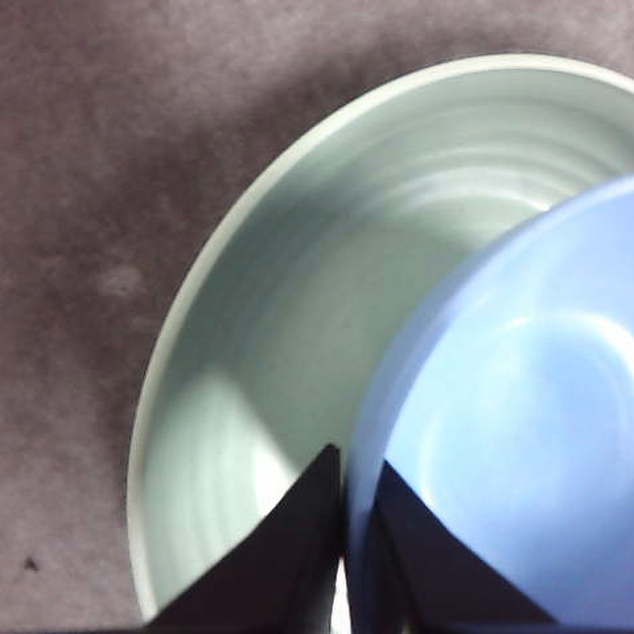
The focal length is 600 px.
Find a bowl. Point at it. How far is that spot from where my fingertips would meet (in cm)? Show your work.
Where the fingertips would meet: pixel (355, 461), depth ≈ 12.3 cm
Bowl: pixel (312, 271), depth ≈ 15.2 cm
Ahead = object depth - fingertip depth = 15.2 - 12.3 = 2.9 cm
Right of the fingertips ≈ -1.1 cm
Down from the fingertips ≈ -4.1 cm
Straight-line distance = √(ahead² + right² + down²) = √(2.9² + (-1.1)² + (-4.1)²) = 5.1 cm
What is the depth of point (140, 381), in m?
0.145
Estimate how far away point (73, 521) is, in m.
0.144
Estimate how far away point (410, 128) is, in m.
0.150
